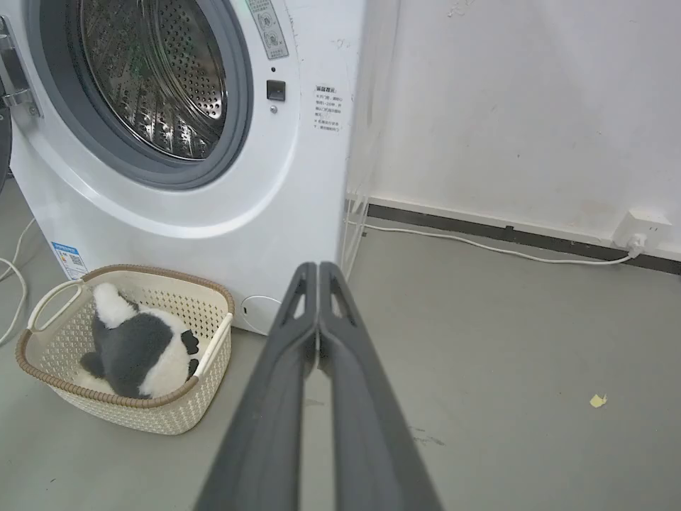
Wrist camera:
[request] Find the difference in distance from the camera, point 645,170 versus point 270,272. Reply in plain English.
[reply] by 11.3 in
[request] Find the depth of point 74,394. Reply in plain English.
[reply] I'd estimate 16.7 in.
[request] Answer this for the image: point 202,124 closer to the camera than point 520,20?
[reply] Yes
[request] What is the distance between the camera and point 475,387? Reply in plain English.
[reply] I'd estimate 26.1 in.
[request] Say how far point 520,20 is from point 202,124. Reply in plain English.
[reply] I'd say 26.3 in.
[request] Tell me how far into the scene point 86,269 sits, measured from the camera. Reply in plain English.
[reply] 26.6 in, roughly.
